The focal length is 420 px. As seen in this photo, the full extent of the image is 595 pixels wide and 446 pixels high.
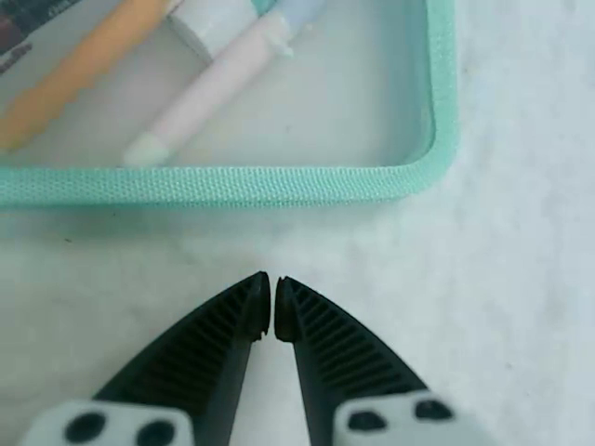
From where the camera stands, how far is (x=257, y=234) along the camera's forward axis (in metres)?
0.15

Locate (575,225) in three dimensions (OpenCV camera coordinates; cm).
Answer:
(10.3, 0.3, 15.3)

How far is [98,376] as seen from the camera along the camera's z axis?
0.472 ft

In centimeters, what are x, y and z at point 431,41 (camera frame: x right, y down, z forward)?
(4.9, -6.2, 14.8)

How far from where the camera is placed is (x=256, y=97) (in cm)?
15.0

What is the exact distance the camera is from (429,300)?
148 millimetres

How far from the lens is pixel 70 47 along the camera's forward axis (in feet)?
0.50

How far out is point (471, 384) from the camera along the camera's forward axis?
14.9cm

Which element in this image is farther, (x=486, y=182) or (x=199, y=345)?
(x=486, y=182)

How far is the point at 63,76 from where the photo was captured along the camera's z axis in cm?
14.2

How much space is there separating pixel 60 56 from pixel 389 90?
119 millimetres

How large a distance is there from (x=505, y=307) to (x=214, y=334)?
10.5 centimetres

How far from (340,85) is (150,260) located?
92mm

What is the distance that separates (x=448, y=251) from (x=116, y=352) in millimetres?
120

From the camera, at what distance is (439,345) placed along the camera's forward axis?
147mm

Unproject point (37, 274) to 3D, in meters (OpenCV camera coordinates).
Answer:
(-0.088, 0.020, 0.146)

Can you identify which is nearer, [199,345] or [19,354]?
[199,345]

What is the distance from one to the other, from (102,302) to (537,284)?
0.500ft

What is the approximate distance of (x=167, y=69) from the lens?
0.15 m

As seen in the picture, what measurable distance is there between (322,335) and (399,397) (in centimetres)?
2.7

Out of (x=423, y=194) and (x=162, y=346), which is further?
(x=423, y=194)
